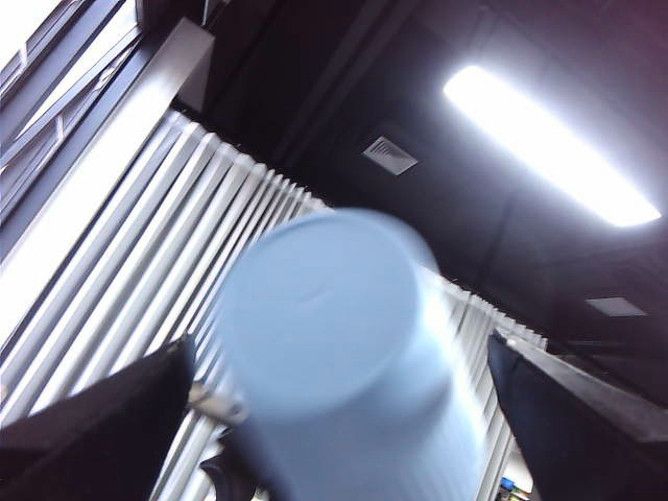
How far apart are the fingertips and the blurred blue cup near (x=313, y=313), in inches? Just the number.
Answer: 0.7
